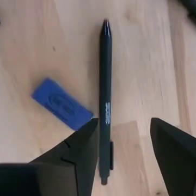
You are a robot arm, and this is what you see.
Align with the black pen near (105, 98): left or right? left
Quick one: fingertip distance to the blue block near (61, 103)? 62 millimetres
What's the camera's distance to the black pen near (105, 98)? 148 millimetres
